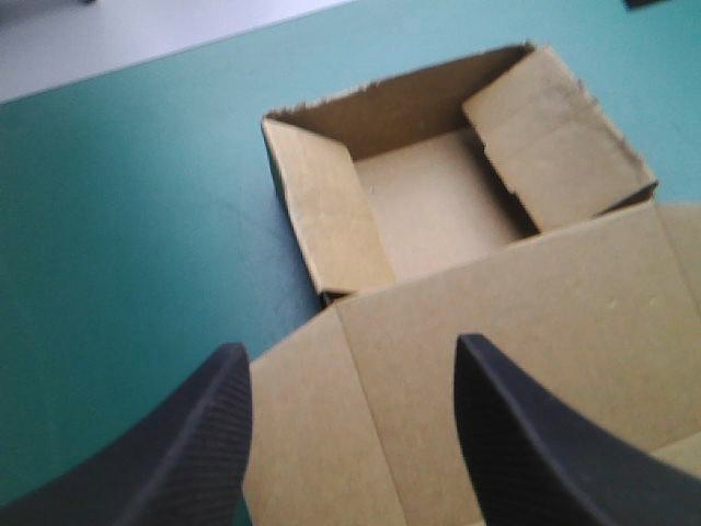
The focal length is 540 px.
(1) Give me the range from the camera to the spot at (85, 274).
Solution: 51.6cm
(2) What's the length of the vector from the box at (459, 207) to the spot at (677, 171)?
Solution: 23.7cm
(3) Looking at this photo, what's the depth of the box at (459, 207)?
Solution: 54.3cm
